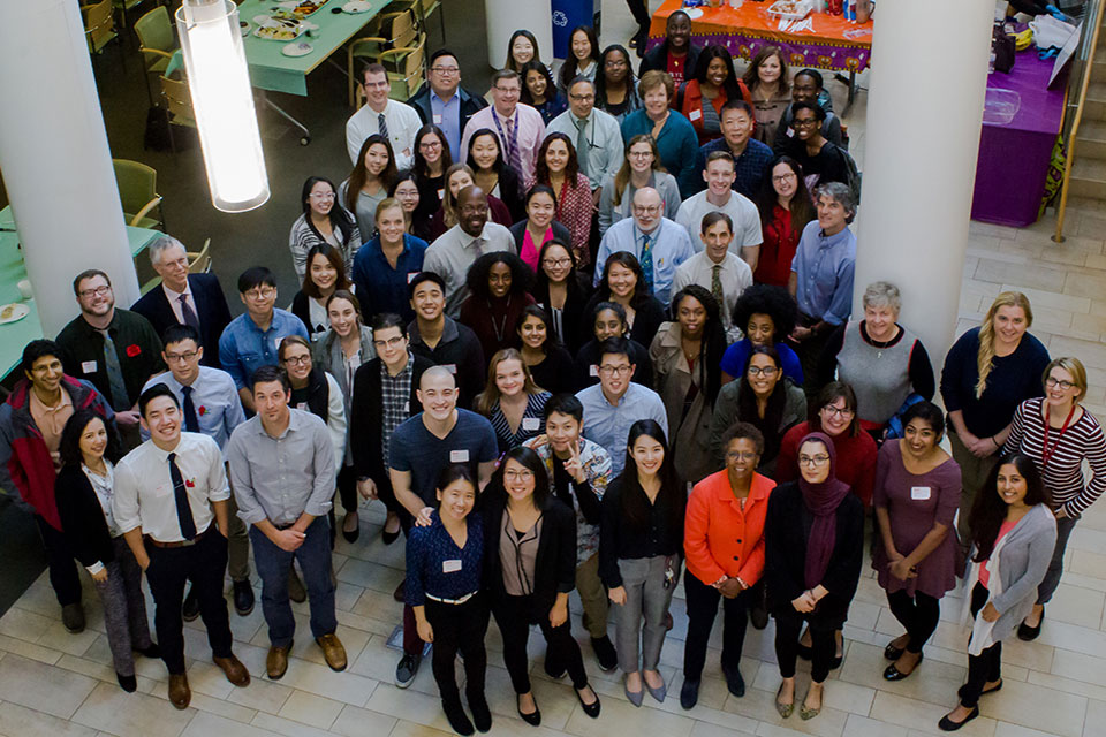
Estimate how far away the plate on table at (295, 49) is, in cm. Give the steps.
Edges: (281, 50), (313, 50)
True span: about 27.0 cm
Span in pixels = 313 - 281 = 32 px
Focal length: about 1200 px
Depth = focal length * true span / span in pixels = 1200 * 27.0 / 32 = 1012.5 cm
